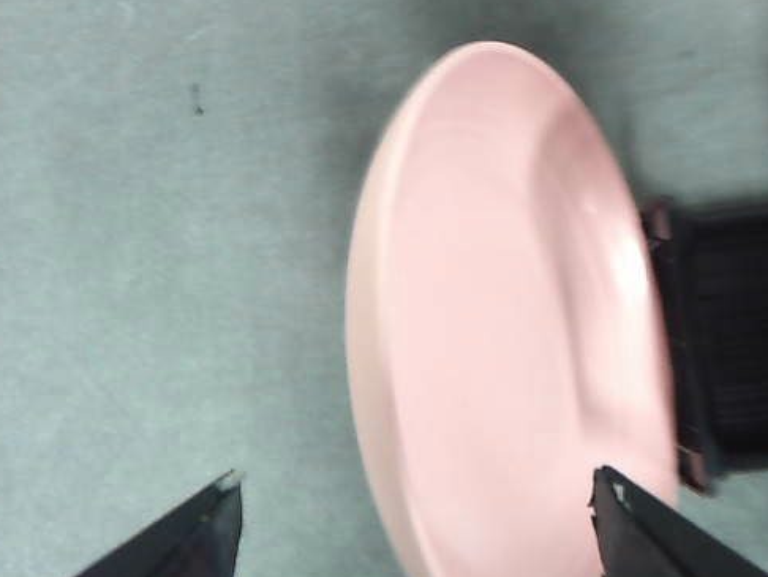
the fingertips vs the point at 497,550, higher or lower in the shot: Higher.
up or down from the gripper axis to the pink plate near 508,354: Down.
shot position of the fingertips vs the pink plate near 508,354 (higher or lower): Lower.
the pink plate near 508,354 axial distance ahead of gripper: 13.6 cm.
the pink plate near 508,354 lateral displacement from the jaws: Right by 3.1 cm.
